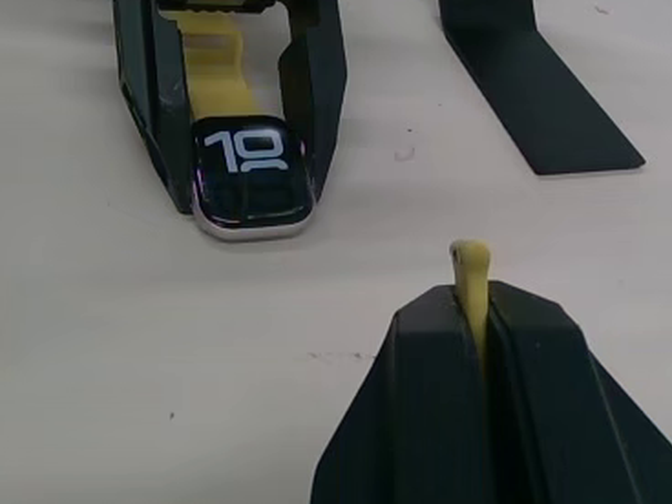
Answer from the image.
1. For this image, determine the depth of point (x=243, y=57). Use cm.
26.7 centimetres.
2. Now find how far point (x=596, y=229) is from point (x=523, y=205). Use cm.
2.9 centimetres.
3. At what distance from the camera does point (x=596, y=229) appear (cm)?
25.6 centimetres.
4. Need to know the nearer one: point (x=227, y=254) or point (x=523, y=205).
Point (x=227, y=254).
